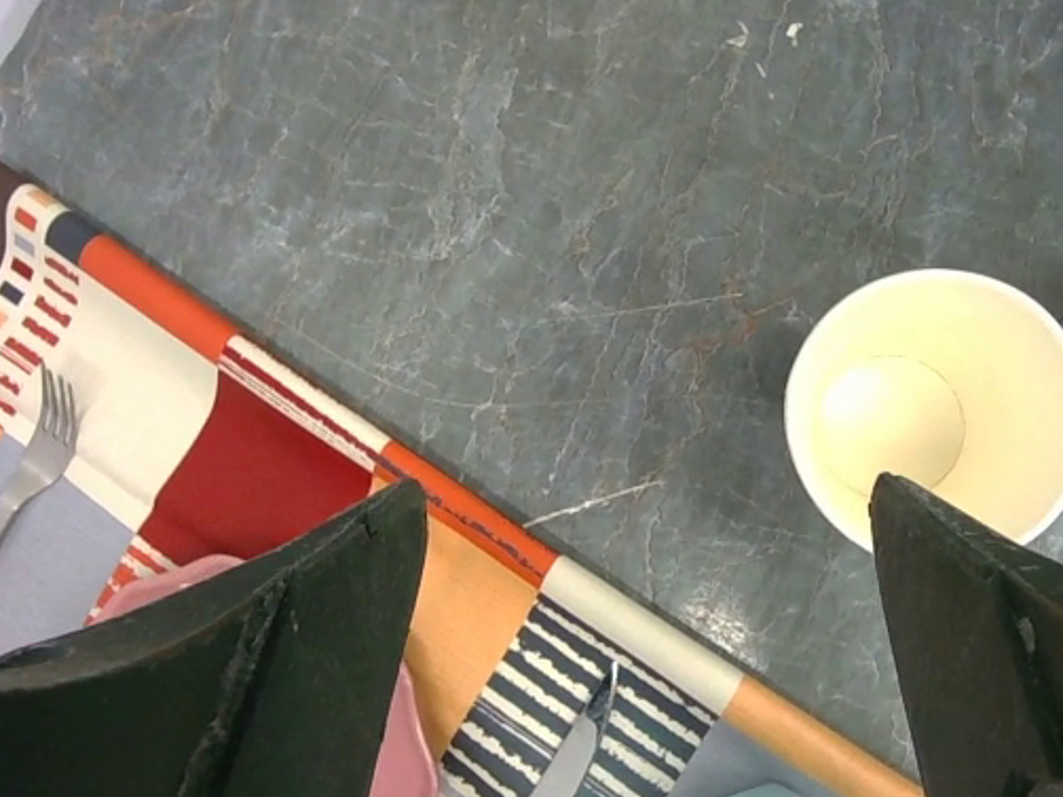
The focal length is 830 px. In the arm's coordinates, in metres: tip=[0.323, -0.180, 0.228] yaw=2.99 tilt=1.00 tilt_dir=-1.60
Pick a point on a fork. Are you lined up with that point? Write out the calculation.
Fork: at (43, 436)
Where the gripper would land, going straight down: (743, 486)
Gap right in the image ≈ -0.343 m
Gap up in the image ≈ 0.023 m
Image right, in the arm's axes = (cos(yaw), sin(yaw)) = (cos(2.99), sin(2.99)) = (-0.989, 0.151)
Image up, in the arm's axes = (-sin(yaw), cos(yaw)) = (-0.151, -0.989)
Move = gap right × image right + gap up × image up = -0.343 × (-0.989, 0.151) + 0.023 × (-0.151, -0.989) = (0.336, -0.075) m
New position = tip + move = (0.323, -0.180) + (0.336, -0.075) = (0.659, -0.255) m
Length of the move = √(0.336² + (-0.075)²) = 0.344 m
Lined up (within 0.02 m)? 0.344 ≥ 0.02, so no
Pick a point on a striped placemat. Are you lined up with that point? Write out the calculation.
Striped placemat: at (244, 453)
Where the gripper would land, going straight down: (743, 486)
Gap right in the image ≈ -0.233 m
Gap up in the image ≈ 0.015 m
Image right, in the arm's axes = (cos(yaw), sin(yaw)) = (cos(2.99), sin(2.99)) = (-0.989, 0.151)
Image up, in the arm's axes = (-sin(yaw), cos(yaw)) = (-0.151, -0.989)
Move = gap right × image right + gap up × image up = -0.233 × (-0.989, 0.151) + 0.015 × (-0.151, -0.989) = (0.228, -0.050) m
New position = tip + move = (0.323, -0.180) + (0.228, -0.050) = (0.551, -0.230) m
Length of the move = √(0.228² + (-0.050)²) = 0.233 m
Lined up (within 0.02 m)? 0.233 ≥ 0.02, so no
